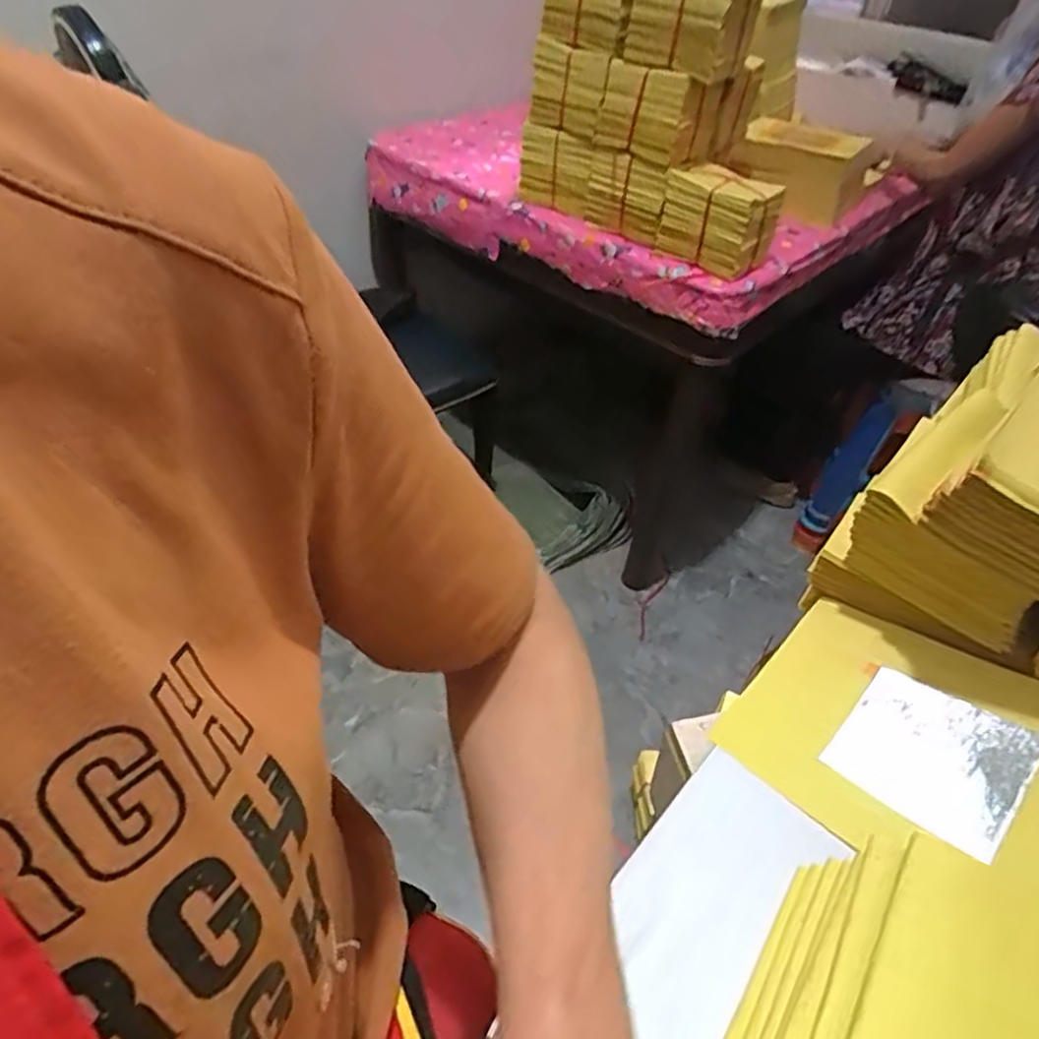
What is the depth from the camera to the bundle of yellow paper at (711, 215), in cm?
120.0
